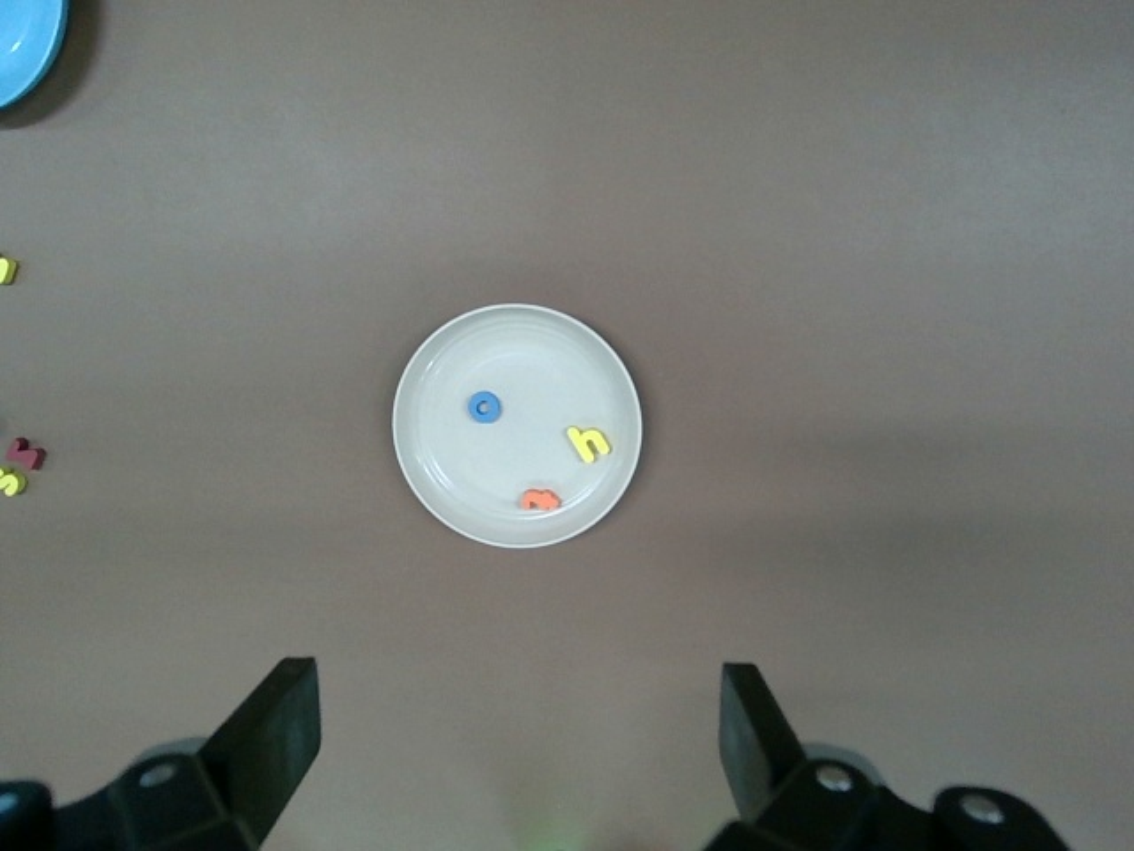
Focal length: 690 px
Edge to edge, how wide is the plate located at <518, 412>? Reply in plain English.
Probably around 0.198 m.
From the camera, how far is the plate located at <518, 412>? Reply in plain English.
Looks like 0.564 m.
